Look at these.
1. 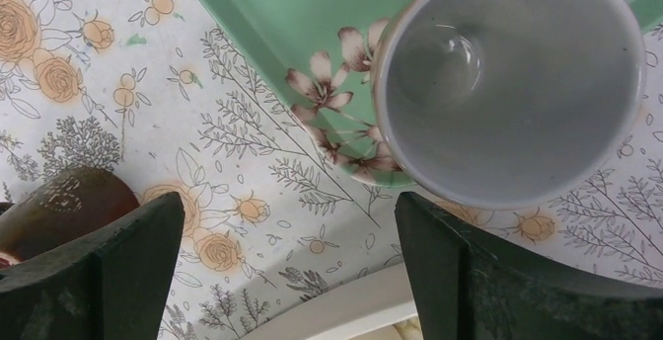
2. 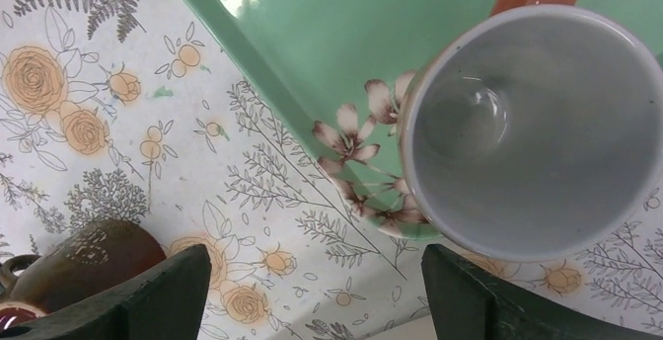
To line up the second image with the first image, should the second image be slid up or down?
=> up
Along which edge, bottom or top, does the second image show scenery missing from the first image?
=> top
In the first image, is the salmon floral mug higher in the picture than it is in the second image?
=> yes
